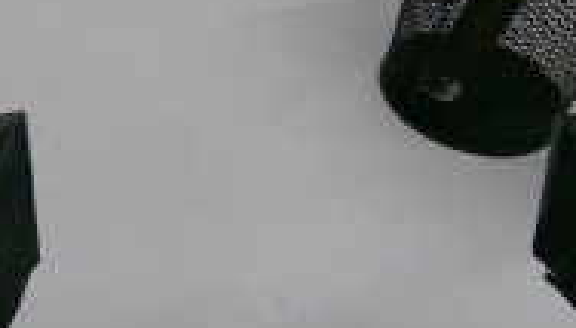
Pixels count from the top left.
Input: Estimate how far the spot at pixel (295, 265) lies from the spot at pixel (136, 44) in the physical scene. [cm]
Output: 13.7 cm
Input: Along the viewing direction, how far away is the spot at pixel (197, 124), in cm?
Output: 27.0 cm
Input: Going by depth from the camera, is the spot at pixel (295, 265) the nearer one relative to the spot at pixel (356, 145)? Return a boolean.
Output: true
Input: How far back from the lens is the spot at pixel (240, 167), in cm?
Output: 25.6 cm
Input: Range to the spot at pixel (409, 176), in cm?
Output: 26.7 cm
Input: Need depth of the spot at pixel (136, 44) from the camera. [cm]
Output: 30.2 cm
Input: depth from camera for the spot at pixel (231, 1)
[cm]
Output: 33.8 cm
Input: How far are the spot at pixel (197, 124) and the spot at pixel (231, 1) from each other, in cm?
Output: 9.6 cm
